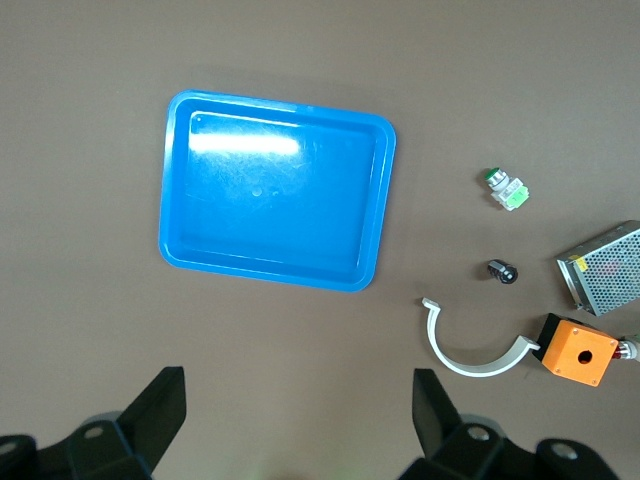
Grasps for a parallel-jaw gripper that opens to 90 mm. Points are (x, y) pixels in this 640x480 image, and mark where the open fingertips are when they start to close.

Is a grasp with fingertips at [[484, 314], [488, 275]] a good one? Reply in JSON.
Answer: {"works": false, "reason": "finger_hits_object"}

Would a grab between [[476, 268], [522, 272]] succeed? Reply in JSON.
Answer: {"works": true}

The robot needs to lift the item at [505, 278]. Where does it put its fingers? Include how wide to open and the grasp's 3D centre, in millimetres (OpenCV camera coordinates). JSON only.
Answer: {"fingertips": [[490, 283], [507, 256]], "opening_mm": 48, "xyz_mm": [270, 39, 593]}

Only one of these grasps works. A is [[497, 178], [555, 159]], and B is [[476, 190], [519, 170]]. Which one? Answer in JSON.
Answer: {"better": "B", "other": "finger_hits_object"}

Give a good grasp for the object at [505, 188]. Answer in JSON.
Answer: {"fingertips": [[486, 201], [516, 173]]}

